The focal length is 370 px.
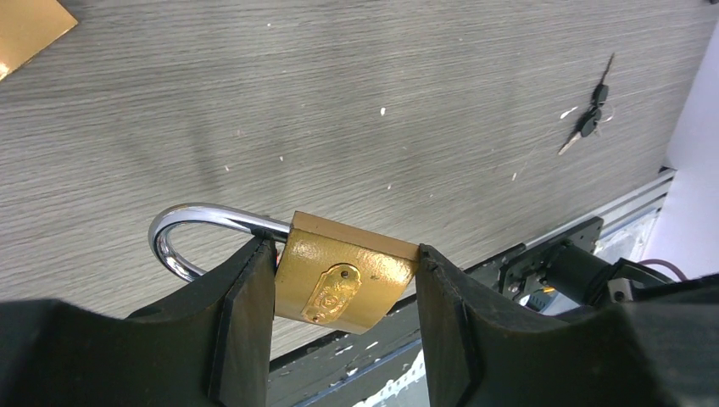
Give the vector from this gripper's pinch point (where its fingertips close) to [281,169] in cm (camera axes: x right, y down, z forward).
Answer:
(-4.8, -4.1, 9.2)

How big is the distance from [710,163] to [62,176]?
0.772 m

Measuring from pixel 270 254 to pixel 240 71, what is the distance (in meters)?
0.126

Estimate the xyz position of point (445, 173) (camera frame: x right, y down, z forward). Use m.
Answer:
(0.076, -0.027, 0.323)

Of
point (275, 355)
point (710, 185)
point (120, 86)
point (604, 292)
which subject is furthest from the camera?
point (710, 185)

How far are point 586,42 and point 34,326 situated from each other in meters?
0.435

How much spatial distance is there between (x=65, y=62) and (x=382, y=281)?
0.567 feet

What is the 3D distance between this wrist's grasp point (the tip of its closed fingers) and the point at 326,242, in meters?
0.022

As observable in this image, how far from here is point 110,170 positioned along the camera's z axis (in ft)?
0.628

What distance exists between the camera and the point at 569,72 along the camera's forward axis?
35.5 centimetres

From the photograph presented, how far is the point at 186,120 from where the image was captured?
7.89 inches

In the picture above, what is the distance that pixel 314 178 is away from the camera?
257 millimetres

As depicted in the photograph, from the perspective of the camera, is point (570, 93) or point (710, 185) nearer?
point (570, 93)

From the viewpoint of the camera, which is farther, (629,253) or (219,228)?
(629,253)

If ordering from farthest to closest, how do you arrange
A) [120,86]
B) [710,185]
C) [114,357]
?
[710,185]
[120,86]
[114,357]

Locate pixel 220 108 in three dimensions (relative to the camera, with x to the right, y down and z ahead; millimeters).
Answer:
(-79, -54, 206)

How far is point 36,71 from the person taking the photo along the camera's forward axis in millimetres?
161

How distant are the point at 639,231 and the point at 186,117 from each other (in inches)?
28.20

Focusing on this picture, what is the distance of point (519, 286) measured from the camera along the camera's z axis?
0.460m

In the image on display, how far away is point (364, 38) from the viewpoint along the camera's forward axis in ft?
0.766

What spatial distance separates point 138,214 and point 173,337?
0.180 meters

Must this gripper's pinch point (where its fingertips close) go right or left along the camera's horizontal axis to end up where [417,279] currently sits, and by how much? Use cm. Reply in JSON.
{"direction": "right", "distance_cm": 2.5}

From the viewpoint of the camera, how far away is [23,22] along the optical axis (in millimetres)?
142

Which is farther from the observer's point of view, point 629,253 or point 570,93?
point 629,253

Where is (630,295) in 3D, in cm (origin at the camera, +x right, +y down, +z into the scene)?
(27.3, 9.2, 36.6)

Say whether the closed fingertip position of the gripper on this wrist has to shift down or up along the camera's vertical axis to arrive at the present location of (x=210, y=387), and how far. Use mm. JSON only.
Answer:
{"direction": "down", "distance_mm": 18}

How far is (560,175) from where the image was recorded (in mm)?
425
